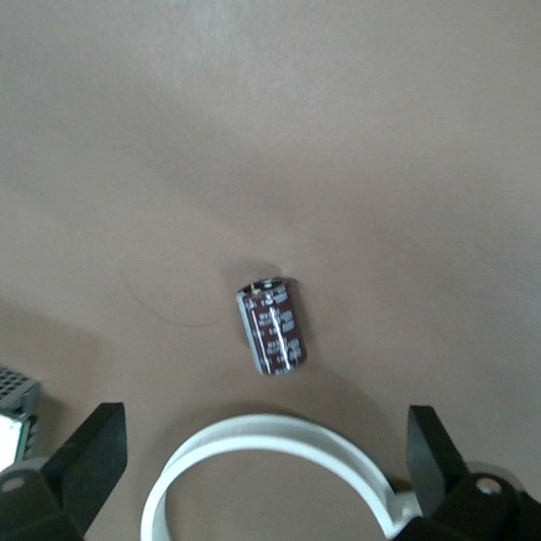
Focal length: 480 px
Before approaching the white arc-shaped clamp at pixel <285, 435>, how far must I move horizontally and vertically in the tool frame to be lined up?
0.4 centimeters right and 5.6 centimeters down.

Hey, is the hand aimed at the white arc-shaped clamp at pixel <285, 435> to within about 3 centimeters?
No.

